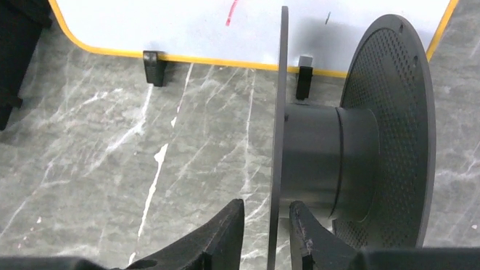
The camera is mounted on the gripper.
So is the whiteboard at pixel (208, 28) left of the fingers, or right of them?
left
In image terms, is the black perforated plastic spool at pixel (387, 88) left of the end effector? Answer yes or no.
No
Along the gripper's axis, how far is the whiteboard at pixel (208, 28) ahead of the jaws? Report lengths in cm.
20.1
